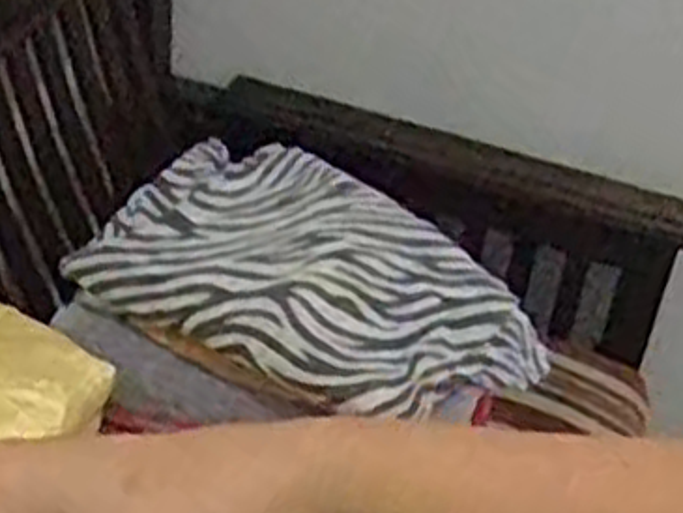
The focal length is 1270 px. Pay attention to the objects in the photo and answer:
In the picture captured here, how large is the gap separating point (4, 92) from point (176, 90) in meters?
0.237

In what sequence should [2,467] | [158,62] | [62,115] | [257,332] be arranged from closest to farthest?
1. [2,467]
2. [257,332]
3. [62,115]
4. [158,62]

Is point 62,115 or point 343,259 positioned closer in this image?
point 343,259

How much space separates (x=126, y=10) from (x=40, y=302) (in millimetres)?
302

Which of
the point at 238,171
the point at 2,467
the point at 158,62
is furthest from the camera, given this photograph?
the point at 158,62

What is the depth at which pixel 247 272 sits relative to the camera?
97.1cm

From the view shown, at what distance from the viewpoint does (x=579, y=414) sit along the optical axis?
123.3 centimetres

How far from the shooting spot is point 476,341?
38.58 inches

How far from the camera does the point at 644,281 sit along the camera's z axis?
1.250m

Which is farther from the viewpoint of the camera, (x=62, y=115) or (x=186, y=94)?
(x=186, y=94)

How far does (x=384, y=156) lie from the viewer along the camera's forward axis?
1.299m

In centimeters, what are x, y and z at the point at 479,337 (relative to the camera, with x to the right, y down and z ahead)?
(10.7, 6.3, 98.2)

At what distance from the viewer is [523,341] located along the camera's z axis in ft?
3.345

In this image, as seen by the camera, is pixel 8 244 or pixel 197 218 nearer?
pixel 197 218

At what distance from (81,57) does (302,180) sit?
292 mm

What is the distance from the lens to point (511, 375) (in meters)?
1.004

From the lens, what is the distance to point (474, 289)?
99.4cm

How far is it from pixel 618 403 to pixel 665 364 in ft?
0.546

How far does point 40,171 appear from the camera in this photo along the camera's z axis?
3.821 feet

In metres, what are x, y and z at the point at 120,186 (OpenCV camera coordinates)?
(-0.219, -0.070, 1.259)

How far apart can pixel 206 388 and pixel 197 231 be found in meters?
0.127

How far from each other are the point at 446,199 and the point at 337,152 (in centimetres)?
12.3

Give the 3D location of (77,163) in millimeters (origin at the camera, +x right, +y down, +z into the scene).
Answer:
(-251, -88, 1210)
